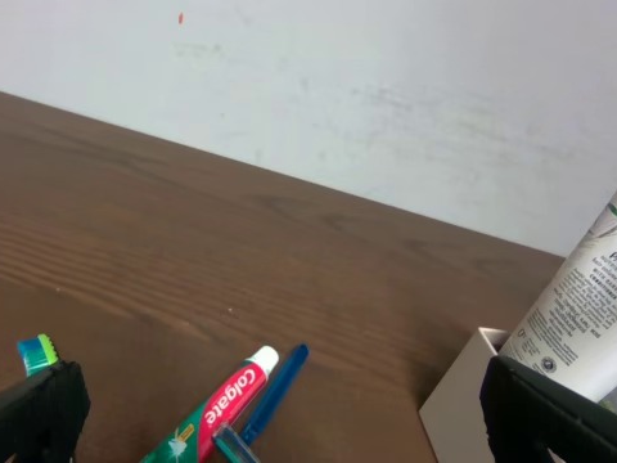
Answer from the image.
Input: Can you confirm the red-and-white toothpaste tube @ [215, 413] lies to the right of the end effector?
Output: No.
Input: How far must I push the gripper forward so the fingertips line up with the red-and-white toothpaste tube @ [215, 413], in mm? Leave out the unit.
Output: 107
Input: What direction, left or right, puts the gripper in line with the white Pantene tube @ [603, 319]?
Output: right
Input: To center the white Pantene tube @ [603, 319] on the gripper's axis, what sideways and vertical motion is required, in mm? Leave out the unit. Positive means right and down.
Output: [162, 55]
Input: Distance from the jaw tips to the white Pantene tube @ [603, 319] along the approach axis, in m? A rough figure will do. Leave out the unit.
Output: 0.09
